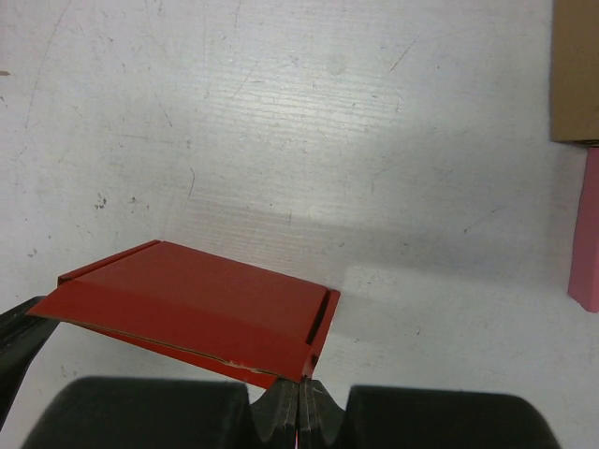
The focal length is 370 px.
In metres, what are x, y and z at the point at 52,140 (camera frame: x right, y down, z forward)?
(-0.165, -0.056, 0.246)

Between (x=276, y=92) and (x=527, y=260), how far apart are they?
6.54 inches

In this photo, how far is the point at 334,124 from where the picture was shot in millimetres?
204

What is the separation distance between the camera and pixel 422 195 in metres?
0.202

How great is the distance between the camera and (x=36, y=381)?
0.304 meters

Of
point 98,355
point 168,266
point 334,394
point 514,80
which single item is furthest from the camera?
point 98,355

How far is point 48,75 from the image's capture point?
236 mm

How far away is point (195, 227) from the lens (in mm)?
238

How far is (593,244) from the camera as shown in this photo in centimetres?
17.4

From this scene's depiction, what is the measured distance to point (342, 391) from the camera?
0.242 m

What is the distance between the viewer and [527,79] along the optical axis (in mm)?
179

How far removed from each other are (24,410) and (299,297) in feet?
0.944

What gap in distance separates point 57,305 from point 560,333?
0.258m

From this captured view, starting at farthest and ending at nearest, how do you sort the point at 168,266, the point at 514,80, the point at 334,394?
the point at 334,394 → the point at 168,266 → the point at 514,80

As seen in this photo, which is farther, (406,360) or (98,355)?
(98,355)

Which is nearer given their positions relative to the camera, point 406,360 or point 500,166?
point 500,166

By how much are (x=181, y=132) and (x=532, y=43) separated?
0.193m

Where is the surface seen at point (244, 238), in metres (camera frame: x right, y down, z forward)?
(-0.033, 0.010, 0.232)

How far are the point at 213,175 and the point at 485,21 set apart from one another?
0.545 ft

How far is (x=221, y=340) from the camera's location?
162mm

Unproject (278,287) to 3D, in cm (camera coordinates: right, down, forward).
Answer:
(-1.1, 3.7, 21.3)

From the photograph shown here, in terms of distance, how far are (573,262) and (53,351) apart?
36.4cm

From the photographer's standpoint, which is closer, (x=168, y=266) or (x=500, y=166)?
(x=500, y=166)
